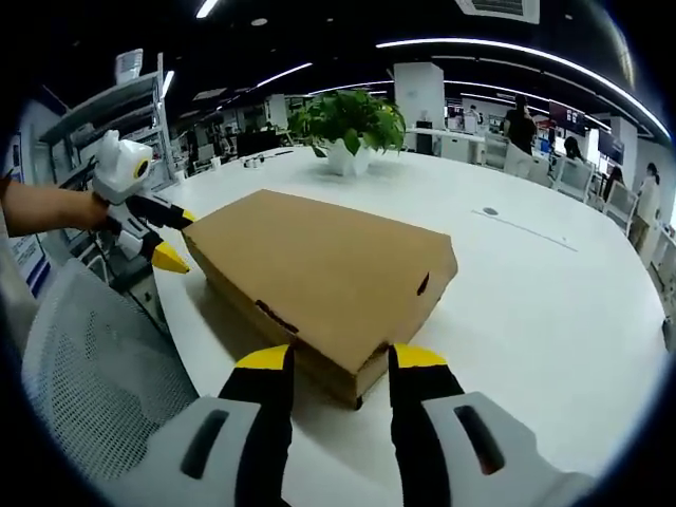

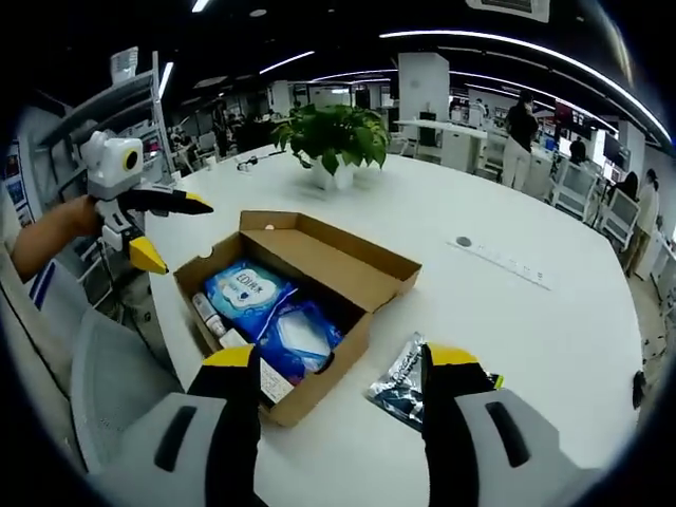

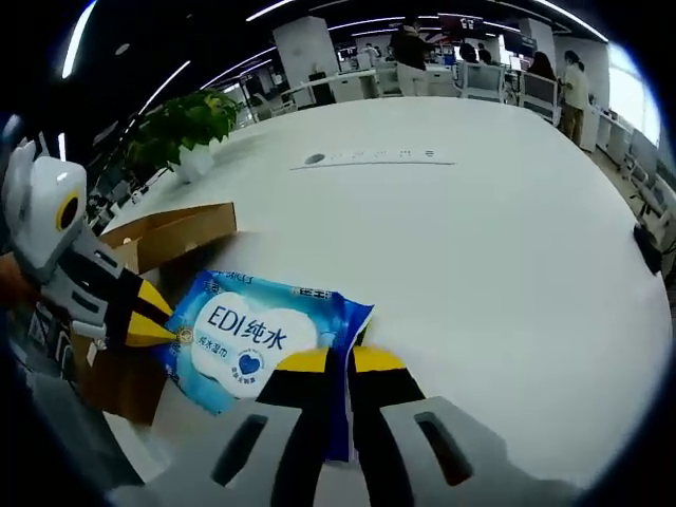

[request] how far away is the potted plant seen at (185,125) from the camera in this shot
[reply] 436 mm
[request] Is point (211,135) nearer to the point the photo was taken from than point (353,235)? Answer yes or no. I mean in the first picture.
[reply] no
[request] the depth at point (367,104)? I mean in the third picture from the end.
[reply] 550 mm
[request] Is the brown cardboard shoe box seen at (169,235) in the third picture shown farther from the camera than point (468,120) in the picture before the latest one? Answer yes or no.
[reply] no
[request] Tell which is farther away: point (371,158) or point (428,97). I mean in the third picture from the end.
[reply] point (428,97)
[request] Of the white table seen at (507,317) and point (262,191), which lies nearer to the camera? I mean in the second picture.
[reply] the white table seen at (507,317)
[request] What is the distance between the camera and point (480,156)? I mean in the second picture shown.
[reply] 2597 mm
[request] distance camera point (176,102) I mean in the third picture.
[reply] 388 mm
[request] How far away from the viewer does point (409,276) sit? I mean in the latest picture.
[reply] 189 mm
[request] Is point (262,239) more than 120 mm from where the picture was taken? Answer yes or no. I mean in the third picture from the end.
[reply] yes
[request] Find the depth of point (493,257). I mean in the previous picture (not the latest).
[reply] 412 mm
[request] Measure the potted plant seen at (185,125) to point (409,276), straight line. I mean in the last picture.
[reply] 660 mm
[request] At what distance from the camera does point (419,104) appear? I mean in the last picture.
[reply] 577 mm
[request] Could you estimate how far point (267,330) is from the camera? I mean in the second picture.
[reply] 263 mm
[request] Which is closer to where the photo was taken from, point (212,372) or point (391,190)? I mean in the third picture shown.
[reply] point (212,372)
